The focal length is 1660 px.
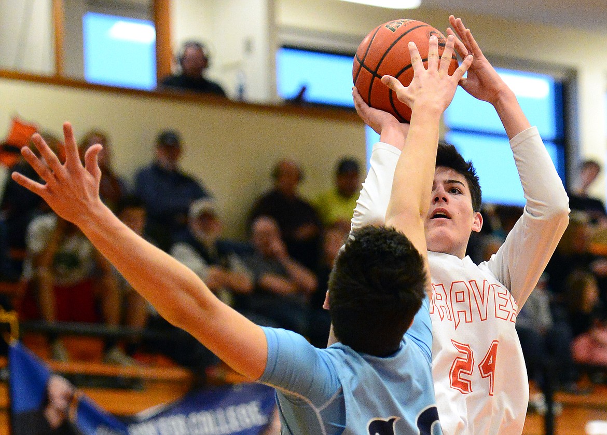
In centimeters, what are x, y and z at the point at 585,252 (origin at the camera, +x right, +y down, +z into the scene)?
(304, 37, 1785)

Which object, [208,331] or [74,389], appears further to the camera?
[74,389]

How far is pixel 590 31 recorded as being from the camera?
24.6 m

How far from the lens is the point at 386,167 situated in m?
4.18

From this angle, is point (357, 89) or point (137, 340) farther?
point (137, 340)

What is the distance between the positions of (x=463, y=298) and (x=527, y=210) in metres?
0.34

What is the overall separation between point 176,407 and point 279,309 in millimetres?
3283

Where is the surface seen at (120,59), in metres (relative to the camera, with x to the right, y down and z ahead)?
(-1.98, -1.71, 17.91)

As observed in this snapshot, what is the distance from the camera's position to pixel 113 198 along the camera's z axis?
12886mm

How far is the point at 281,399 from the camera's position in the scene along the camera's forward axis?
3.41 meters

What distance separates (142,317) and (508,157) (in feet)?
42.8

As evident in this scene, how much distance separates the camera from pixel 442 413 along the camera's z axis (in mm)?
4100

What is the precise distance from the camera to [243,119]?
1631cm

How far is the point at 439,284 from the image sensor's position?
174 inches

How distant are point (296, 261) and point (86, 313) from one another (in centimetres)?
293

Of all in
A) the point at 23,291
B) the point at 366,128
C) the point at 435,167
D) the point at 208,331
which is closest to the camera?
the point at 208,331

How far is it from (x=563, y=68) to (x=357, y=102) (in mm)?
20770

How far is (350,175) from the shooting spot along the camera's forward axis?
15.8 m

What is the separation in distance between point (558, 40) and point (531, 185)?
20.7 metres

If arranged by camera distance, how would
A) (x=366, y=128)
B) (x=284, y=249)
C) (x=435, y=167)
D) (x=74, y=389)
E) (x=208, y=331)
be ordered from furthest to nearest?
(x=366, y=128) > (x=284, y=249) > (x=74, y=389) > (x=435, y=167) > (x=208, y=331)

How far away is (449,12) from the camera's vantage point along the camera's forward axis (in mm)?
21512

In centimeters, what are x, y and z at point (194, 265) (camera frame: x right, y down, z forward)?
(-82, 36, 1254)

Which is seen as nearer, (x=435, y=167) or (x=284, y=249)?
(x=435, y=167)
